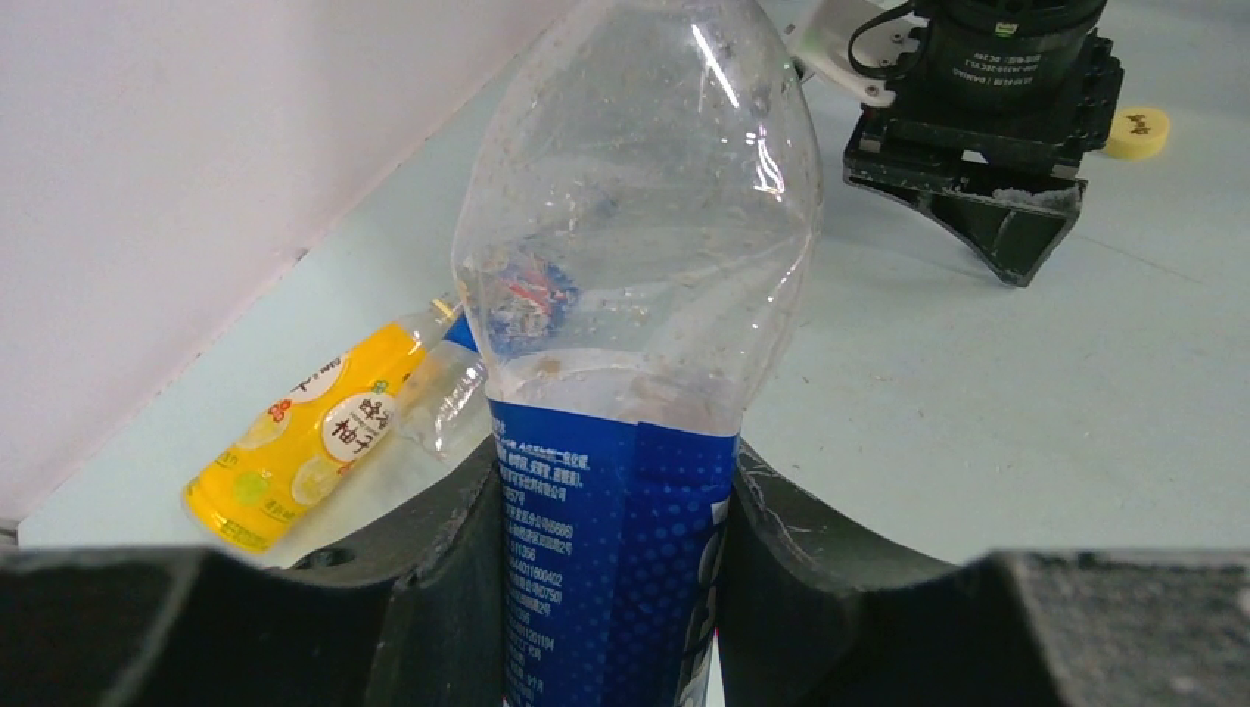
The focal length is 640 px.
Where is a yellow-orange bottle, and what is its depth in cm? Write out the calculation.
Pixel: (271, 477)
Edge pixels: (300, 384), (366, 453)
Size in pixels = sqrt((366 - 300)**2 + (453 - 384)**2) = 95 px
Actual size ~ 6.2 cm
Distance = focal length * actual size / size in pixels = 640 * 6.2 / 95 = 41.8 cm
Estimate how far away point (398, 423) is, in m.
0.428
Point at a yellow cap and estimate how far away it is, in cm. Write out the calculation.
Pixel: (1138, 125)
Edge pixels: (1130, 159), (1147, 108)
Size in pixels = sqrt((1147 - 1130)**2 + (159 - 108)**2) = 54 px
Actual size ~ 3.1 cm
Distance = focal length * actual size / size in pixels = 640 * 3.1 / 54 = 36.7 cm
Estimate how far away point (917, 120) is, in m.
0.273
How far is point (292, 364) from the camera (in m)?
0.541
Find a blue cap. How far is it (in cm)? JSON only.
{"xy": [453, 335], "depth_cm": 39.9}
